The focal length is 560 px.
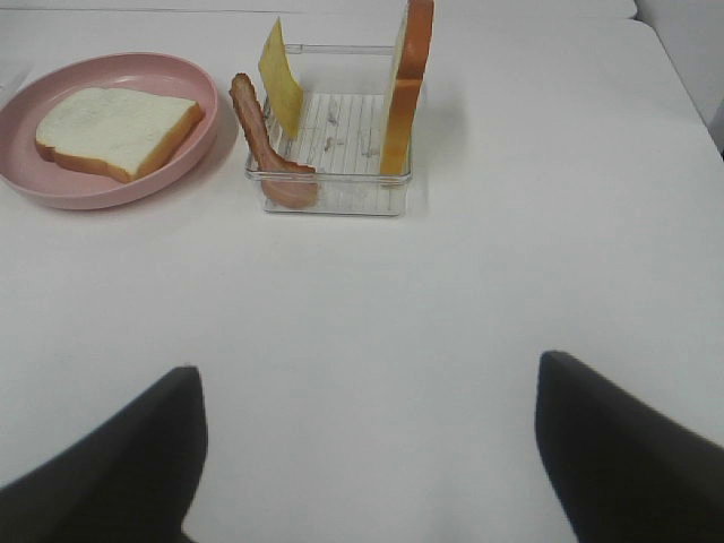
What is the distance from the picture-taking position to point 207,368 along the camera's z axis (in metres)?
0.389

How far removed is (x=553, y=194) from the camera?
1.605ft

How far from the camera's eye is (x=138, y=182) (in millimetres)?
469

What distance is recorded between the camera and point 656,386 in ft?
1.224

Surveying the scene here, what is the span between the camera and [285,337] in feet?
1.321

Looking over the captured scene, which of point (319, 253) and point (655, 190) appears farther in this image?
point (655, 190)

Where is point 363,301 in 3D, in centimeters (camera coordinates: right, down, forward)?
(0.1, 3.8, 42.2)

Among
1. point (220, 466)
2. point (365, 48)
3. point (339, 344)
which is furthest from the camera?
point (365, 48)

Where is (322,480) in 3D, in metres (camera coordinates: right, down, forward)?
(-0.023, 0.137, 0.339)

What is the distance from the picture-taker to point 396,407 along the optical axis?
0.367 m

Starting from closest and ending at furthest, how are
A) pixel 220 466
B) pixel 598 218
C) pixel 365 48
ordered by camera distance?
1. pixel 220 466
2. pixel 598 218
3. pixel 365 48

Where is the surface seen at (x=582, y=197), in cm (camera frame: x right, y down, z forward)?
(18.8, -4.5, 48.6)

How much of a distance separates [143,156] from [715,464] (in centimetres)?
49.0

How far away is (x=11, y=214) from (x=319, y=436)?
33.5cm

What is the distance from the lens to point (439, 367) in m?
0.385

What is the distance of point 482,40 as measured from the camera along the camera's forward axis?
646 mm

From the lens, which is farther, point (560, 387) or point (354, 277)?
point (354, 277)

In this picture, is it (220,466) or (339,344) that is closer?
(220,466)

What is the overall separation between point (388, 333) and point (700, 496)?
33.8 cm

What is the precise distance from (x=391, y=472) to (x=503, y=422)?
7.8 centimetres

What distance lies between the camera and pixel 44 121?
52.7 centimetres

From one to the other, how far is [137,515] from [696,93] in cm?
63.3

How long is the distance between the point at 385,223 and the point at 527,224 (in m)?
0.117
